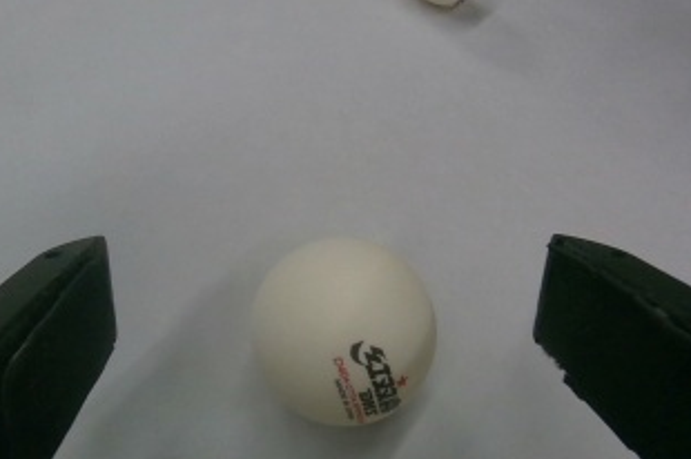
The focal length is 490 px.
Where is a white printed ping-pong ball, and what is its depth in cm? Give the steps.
Position in the image: (342, 310)
Endpoints: (344, 239), (344, 424)
Size in the image = 424 − 239 = 185 px
Actual size ≈ 3.7 cm
Distance = focal length × actual size / size in the image = 490 × 3.7 / 185 = 9.8 cm
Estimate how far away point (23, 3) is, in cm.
20.3
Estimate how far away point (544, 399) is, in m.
0.12
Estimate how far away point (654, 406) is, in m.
0.07
